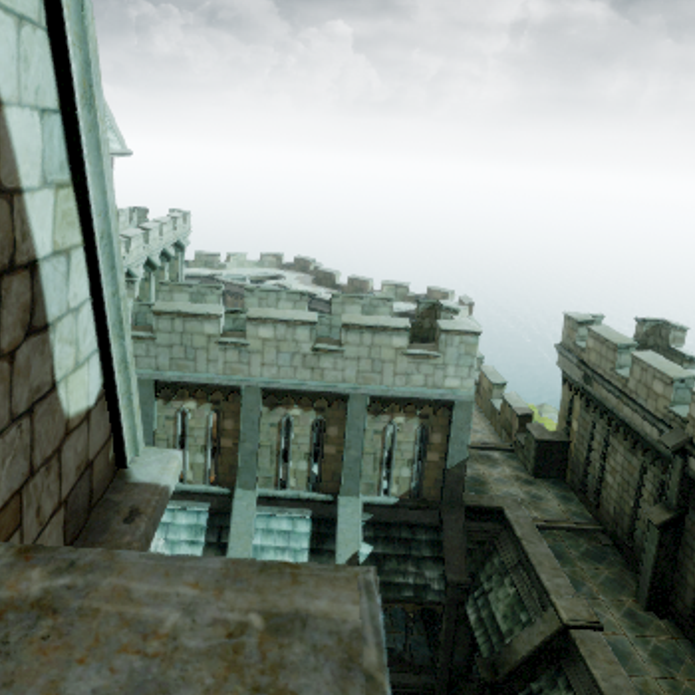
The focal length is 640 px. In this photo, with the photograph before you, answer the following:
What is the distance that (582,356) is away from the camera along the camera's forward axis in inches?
896

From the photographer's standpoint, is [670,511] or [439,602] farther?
[439,602]

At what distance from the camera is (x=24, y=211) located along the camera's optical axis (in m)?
2.50

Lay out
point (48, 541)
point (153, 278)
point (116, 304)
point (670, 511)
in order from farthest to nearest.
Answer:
point (153, 278), point (670, 511), point (116, 304), point (48, 541)

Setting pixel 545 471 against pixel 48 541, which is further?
pixel 545 471

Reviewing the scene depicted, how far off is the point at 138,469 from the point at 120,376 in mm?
845

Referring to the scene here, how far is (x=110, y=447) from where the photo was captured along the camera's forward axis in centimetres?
415

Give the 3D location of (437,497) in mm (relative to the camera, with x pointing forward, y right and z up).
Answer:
(20826, 2748, -4558)

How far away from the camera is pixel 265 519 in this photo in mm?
20411

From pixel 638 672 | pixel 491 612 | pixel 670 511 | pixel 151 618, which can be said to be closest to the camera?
pixel 151 618

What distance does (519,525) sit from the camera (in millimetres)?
20030

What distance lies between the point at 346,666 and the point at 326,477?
2003cm

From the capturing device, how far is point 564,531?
21299 millimetres

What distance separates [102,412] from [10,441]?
4.14ft

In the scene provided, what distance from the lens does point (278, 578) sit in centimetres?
82

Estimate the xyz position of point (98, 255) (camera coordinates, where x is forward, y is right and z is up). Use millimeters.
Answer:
(3259, -1328, 498)

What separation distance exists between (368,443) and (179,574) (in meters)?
19.5

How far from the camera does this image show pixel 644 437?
18698 millimetres

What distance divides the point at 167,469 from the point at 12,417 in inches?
76.9

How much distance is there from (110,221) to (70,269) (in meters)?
0.37

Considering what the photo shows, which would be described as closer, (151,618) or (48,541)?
(151,618)

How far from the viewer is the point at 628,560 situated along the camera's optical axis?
19972 mm

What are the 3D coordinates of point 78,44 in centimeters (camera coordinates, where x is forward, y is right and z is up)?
(266, -122, 137)
